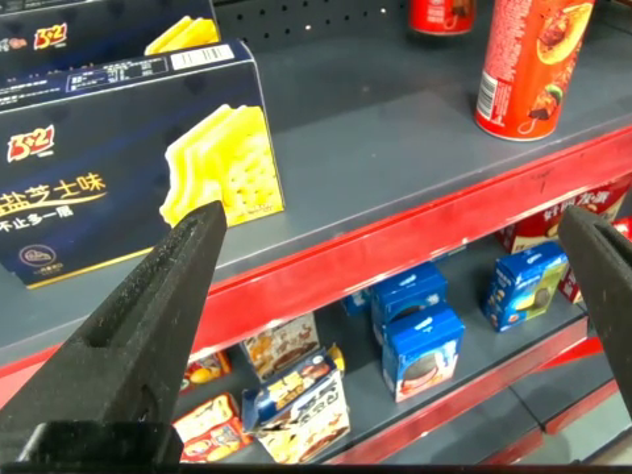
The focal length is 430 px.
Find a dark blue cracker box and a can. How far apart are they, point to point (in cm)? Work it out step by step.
Dark blue cracker box: at (424, 335), depth: about 52.3 cm
Can: at (537, 26), depth: about 28.3 cm
Difference in the image plane: about 25.7 cm
Depth difference = 52.3 - 28.3 = 24.0 cm
Distance = sqrt(difference in the image plane^2 + depth difference^2) = sqrt(25.7^2 + 24.0^2) = 35.2 cm
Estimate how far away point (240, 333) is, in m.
0.27
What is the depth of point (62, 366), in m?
0.07
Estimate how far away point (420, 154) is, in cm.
32.9
